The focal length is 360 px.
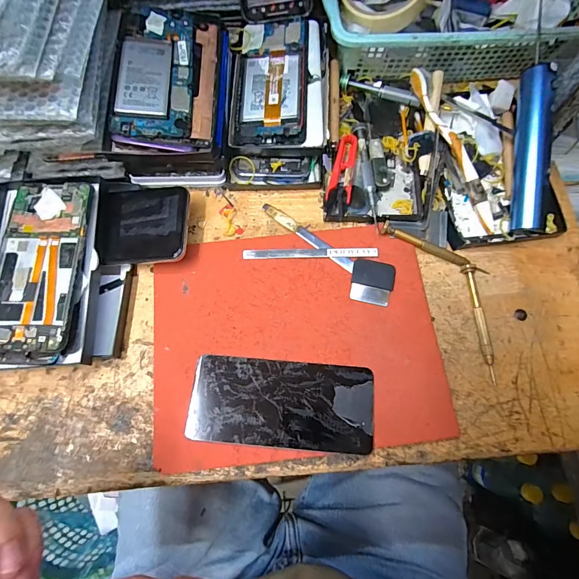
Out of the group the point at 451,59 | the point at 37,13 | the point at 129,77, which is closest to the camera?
the point at 37,13

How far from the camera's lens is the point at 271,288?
0.343m

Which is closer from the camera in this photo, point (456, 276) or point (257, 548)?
point (456, 276)

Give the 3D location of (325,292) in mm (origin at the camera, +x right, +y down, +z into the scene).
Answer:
(34, 3, 340)

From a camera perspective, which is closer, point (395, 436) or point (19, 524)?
point (19, 524)

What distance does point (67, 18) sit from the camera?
0.280 m

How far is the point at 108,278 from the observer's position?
13.40 inches

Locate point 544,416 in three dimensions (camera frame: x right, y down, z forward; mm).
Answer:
(218, 109, 308)

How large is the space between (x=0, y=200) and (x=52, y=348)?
0.158 meters

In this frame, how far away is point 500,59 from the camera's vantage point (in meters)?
0.378

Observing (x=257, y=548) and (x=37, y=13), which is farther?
(x=257, y=548)

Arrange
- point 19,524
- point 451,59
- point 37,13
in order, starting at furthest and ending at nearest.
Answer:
1. point 451,59
2. point 37,13
3. point 19,524

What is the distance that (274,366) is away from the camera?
0.319 meters

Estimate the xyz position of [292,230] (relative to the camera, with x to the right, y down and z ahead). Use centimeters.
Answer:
(0.3, -5.9, 35.9)

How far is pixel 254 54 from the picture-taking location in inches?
15.13

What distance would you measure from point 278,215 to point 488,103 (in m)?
0.252

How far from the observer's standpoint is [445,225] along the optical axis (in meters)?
0.359

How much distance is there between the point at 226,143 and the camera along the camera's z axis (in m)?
0.359

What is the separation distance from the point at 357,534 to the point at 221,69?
537mm

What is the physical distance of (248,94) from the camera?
0.372m

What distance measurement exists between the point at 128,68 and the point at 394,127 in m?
0.268

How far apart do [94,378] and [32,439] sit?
0.067m

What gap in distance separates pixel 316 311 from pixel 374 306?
0.179 feet
